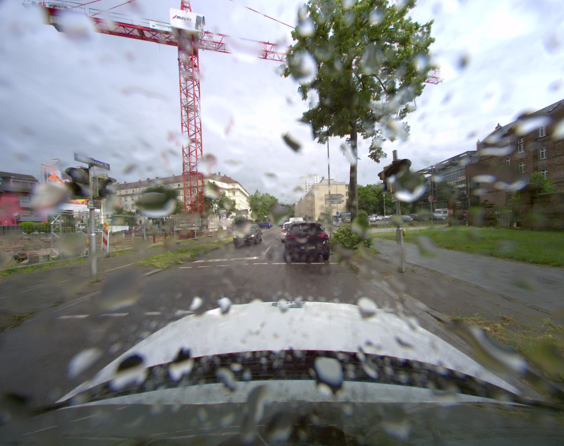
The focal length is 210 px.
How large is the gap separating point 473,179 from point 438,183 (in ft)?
42.0

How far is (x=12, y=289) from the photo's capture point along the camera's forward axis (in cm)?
504

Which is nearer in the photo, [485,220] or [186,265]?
[186,265]

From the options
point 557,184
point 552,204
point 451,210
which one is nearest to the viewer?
point 552,204

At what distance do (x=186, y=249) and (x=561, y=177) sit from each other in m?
57.6

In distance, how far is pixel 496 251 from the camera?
6.75m

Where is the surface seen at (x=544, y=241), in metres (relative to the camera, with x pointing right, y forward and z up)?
(9.09, 7.42, -0.69)

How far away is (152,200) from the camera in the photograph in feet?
140

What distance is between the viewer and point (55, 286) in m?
5.26

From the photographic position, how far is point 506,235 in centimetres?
1009

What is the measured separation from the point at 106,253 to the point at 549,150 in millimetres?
62450

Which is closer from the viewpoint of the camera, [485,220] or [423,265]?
[423,265]

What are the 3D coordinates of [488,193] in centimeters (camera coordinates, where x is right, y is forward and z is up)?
(4696, 4882, 649)

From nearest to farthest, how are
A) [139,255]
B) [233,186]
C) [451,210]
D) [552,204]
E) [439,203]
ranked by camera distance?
1. [139,255]
2. [552,204]
3. [451,210]
4. [439,203]
5. [233,186]

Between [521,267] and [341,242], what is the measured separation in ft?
18.3

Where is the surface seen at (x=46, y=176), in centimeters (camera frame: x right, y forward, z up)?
(-1117, 986, 208)

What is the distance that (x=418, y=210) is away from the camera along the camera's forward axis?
251 ft

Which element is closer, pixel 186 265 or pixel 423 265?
pixel 423 265

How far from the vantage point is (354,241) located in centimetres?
939

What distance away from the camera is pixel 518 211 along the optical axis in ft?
47.6

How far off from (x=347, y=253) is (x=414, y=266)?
3.10 m

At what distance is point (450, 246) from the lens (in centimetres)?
851

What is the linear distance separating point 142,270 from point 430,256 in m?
9.91
